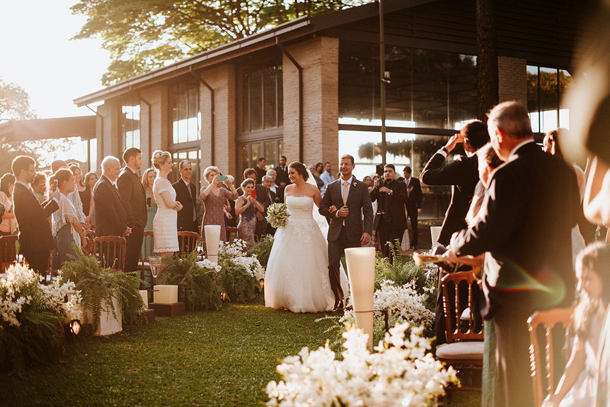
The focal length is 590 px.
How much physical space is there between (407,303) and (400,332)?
130 inches

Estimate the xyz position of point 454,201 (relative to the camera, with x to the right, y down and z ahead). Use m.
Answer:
(1.26, -0.01, 4.97)

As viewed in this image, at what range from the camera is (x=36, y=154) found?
5981 cm

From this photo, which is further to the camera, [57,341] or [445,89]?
[445,89]

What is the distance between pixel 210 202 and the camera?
1056 centimetres

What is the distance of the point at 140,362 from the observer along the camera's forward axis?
569 centimetres

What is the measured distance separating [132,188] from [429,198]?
42.8 feet

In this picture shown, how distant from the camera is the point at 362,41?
57.7ft

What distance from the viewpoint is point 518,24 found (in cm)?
2053

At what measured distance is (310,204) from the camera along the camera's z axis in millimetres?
8789

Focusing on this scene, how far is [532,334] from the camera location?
260 cm

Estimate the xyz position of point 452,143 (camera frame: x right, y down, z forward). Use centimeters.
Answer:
(115, -47, 459)

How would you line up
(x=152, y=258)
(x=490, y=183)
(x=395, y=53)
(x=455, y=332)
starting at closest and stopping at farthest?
(x=490, y=183) < (x=455, y=332) < (x=152, y=258) < (x=395, y=53)

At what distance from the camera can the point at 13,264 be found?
732 centimetres

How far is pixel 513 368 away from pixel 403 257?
451 inches

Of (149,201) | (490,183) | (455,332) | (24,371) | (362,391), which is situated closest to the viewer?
(362,391)

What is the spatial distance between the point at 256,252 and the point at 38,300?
5.53m

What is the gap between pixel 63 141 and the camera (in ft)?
209

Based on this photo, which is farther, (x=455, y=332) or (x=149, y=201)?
(x=149, y=201)

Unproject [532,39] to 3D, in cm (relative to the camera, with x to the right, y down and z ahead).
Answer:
(805, -580, 2088)

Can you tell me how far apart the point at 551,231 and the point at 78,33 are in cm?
2988

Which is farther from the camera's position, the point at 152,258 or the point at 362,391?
the point at 152,258

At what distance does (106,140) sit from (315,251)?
24160mm
